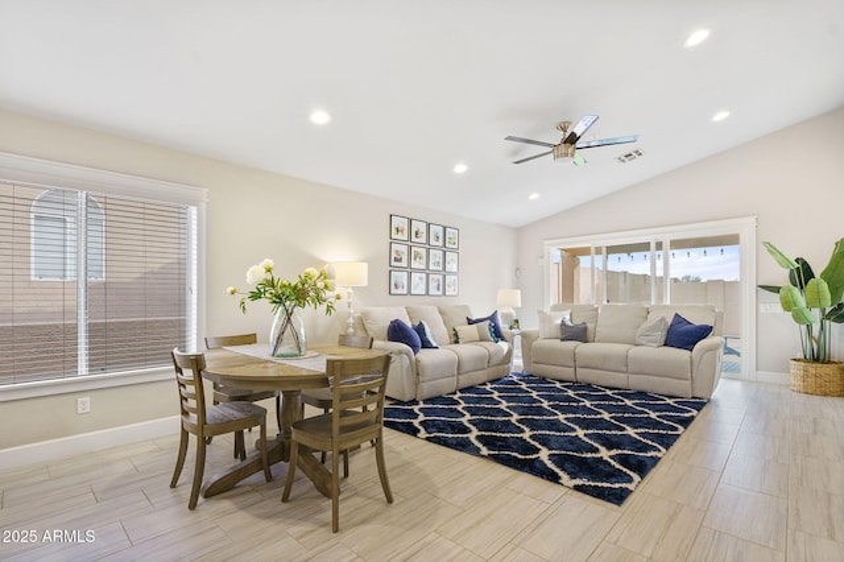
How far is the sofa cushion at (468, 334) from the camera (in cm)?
554.7
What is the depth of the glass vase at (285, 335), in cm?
271.5
